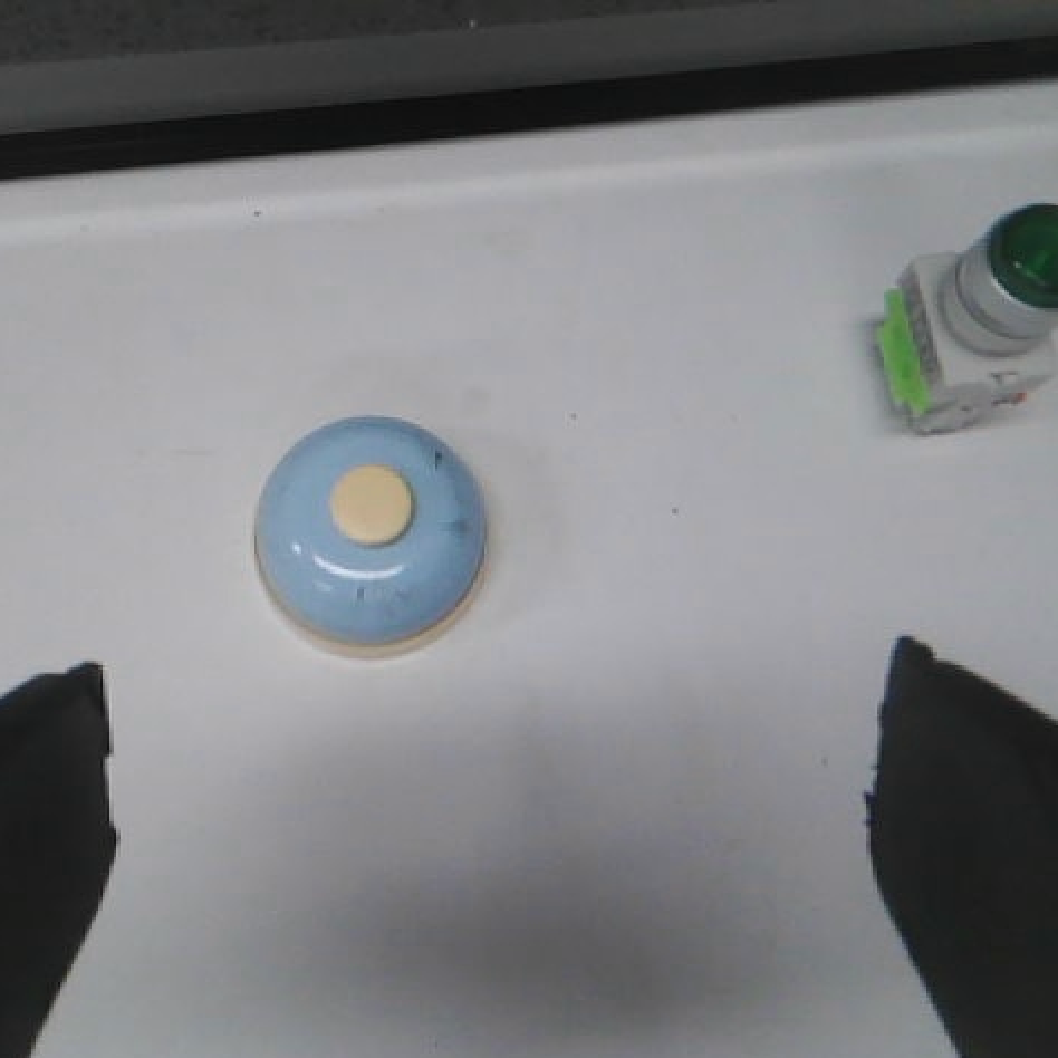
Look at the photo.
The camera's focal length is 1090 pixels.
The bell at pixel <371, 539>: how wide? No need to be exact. around 6 cm
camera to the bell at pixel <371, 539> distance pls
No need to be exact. around 27 cm
